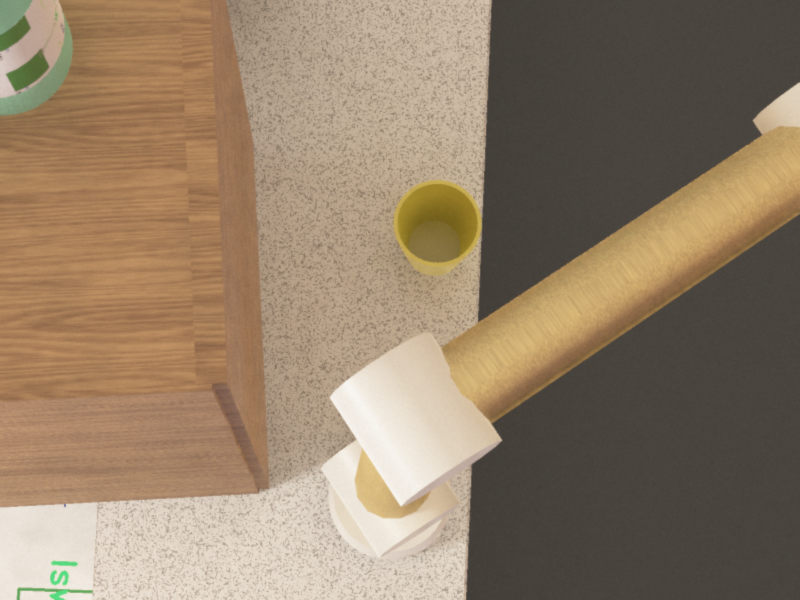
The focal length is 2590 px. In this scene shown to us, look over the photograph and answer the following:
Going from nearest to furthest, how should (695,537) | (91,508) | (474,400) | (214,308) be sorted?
1. (214,308)
2. (474,400)
3. (91,508)
4. (695,537)

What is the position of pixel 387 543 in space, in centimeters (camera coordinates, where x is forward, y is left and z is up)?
(190.0, 0.9, -17.9)

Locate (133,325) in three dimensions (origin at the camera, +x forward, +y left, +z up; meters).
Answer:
(1.423, 0.147, -0.014)

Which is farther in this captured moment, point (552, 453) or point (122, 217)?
point (552, 453)

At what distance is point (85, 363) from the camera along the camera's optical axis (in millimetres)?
1419

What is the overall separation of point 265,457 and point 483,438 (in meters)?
0.45

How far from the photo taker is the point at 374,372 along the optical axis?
154.8 centimetres

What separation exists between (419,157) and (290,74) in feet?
0.41

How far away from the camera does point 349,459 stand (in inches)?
74.89

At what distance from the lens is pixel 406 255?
1995 millimetres

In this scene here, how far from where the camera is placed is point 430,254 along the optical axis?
2067 mm

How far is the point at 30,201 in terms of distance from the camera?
1433mm

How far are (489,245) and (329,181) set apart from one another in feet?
2.31

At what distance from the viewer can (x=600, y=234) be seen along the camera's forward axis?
2770mm

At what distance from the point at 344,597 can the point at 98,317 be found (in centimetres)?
65.4

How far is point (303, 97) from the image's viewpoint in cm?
209.1

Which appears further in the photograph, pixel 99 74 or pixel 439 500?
pixel 439 500
